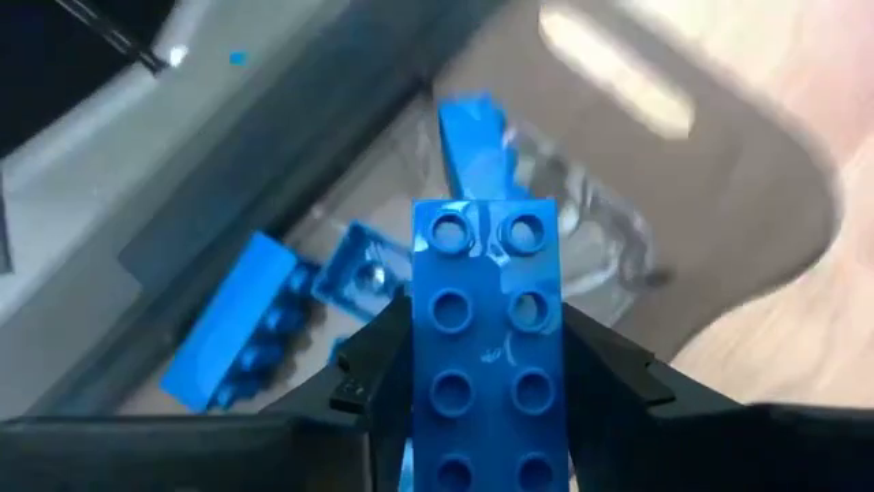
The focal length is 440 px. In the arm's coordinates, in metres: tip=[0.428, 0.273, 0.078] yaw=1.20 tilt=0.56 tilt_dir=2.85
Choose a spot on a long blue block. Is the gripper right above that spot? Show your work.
Long blue block: pixel (486, 321)
Going straight down, the gripper lands at: (481, 327)
Error right in the picture ≈ 0.000 m
Error up in the picture ≈ 0.000 m
Picture right, in the arm's axes = (cos(yaw), sin(yaw)) = (cos(1.20), sin(1.20)) = (0.362, 0.932)
Picture up, in the arm's axes = (-sin(yaw), cos(yaw)) = (-0.932, 0.362)
Move = error right × picture right + error up × picture up = 0.000 × (0.362, 0.932) + 0.000 × (-0.932, 0.362) = (0.000, 0.000) m
Target = tip + move = (0.428, 0.273) + (0.000, 0.000) = (0.428, 0.273) m
Distance to move = √(0.000² + 0.000²) = 0.000 m
Lined up (within 0.02 m)? 0.000 < 0.02, so yes
